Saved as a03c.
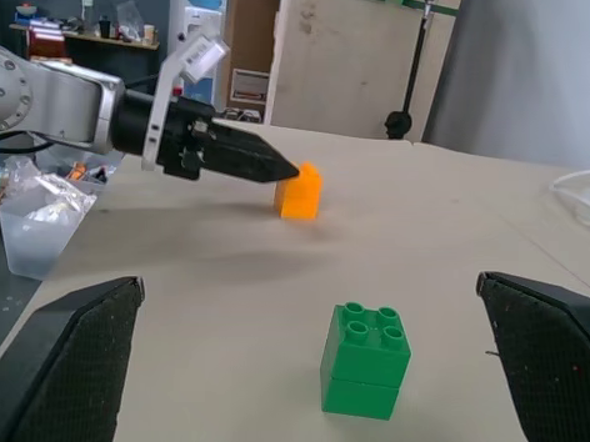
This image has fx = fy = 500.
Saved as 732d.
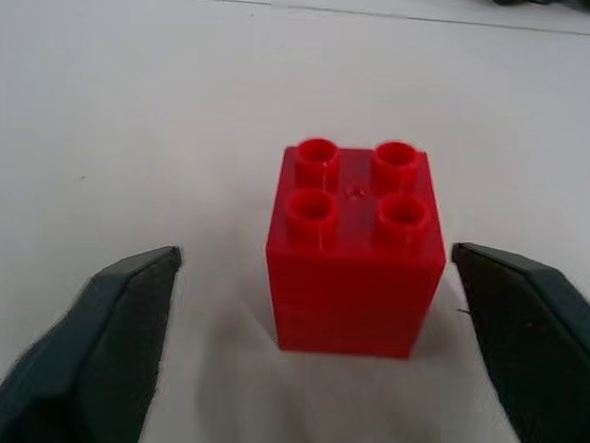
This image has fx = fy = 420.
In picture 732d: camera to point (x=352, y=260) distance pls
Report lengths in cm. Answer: ~7.8 cm
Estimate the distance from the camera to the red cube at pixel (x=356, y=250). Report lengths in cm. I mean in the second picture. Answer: ~7.8 cm
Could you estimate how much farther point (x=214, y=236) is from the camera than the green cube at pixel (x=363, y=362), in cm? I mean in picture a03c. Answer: ~15.0 cm
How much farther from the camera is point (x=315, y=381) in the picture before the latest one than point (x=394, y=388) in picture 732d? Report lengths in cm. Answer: 13.7 cm
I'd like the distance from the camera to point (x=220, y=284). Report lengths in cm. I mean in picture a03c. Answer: ~30.3 cm
